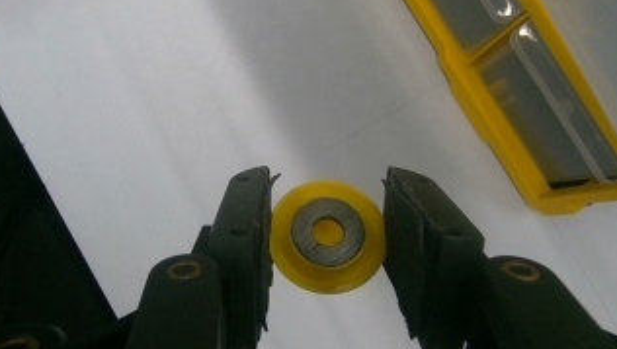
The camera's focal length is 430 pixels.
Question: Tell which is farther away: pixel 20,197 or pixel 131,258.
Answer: That's pixel 20,197.

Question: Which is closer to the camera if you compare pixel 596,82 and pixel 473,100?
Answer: Pixel 596,82, it seems.

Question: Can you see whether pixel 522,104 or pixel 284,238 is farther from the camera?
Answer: Pixel 522,104, it's more distant.

